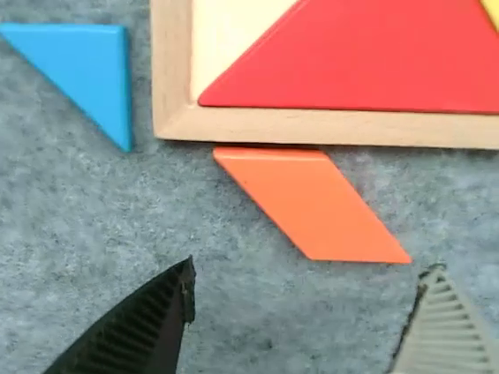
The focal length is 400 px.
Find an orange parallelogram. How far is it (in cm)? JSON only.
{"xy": [309, 203], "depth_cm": 12.3}
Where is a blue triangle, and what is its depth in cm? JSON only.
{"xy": [79, 71], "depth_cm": 10.8}
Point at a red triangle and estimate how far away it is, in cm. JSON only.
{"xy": [366, 57], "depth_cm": 10.5}
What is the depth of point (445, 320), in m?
0.093
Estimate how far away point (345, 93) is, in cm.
10.9
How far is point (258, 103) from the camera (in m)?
0.110
